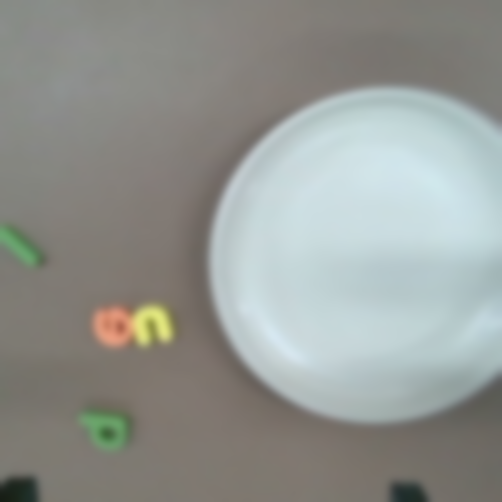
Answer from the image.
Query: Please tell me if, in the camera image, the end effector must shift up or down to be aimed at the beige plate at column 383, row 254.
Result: Up.
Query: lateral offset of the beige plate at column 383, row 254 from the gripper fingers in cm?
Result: Right by 9.0 cm.
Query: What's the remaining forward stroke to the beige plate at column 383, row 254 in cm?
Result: 21.5 cm.
